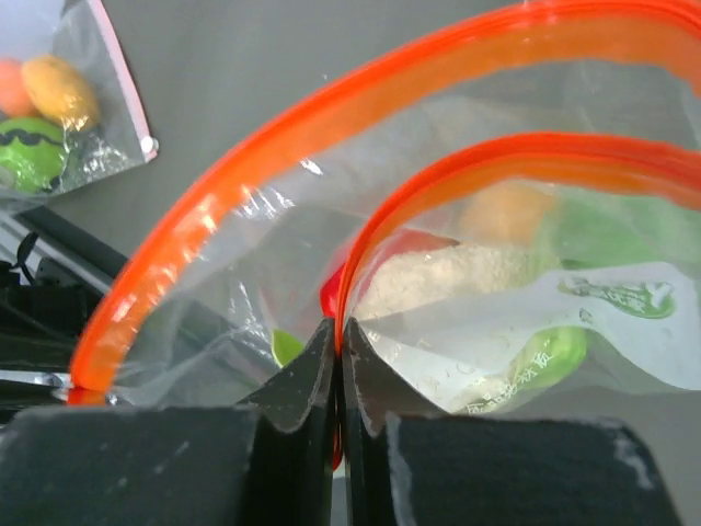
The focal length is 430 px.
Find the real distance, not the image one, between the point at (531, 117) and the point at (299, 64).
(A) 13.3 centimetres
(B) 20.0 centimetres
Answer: (B)
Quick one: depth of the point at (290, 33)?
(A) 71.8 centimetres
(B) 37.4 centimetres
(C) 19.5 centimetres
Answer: (B)
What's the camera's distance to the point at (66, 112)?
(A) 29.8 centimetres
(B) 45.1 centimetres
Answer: (B)
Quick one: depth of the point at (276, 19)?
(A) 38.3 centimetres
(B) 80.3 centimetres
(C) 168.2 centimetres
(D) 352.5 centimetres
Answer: (A)
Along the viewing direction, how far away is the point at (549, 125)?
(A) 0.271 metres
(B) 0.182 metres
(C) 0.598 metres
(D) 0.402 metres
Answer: (A)
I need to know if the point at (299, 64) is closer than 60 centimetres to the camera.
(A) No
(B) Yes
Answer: (B)
